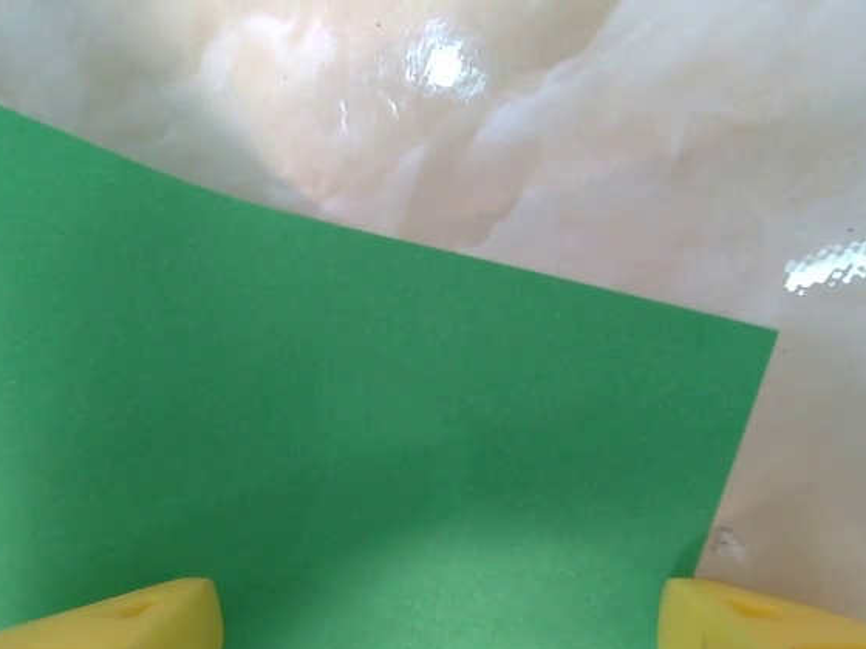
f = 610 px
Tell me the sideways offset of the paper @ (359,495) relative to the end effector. 1.3 cm to the left
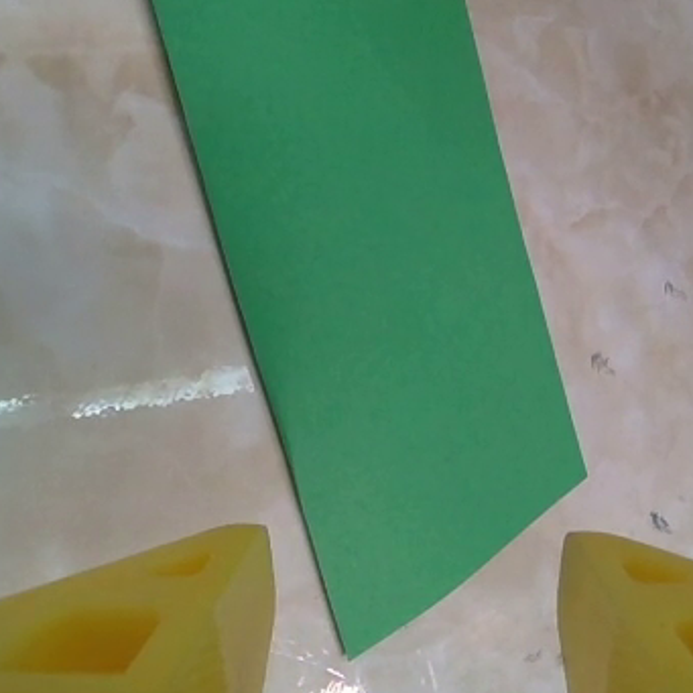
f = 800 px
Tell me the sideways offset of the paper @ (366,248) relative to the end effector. 1.2 cm to the left
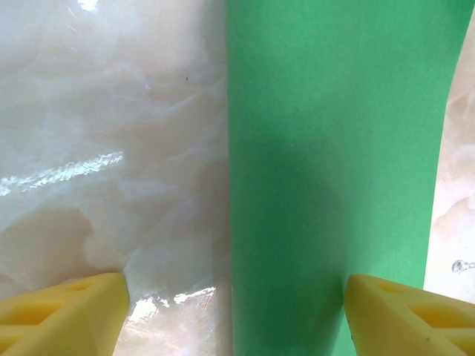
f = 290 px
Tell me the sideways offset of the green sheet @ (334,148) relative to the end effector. 3.2 cm to the right
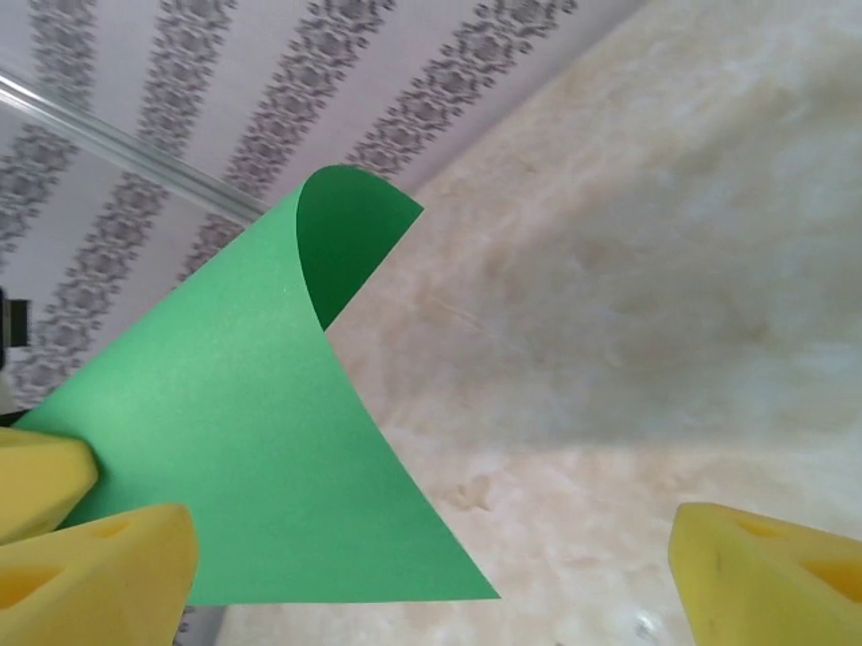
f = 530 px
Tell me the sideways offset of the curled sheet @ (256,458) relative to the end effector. 4.5 cm to the left
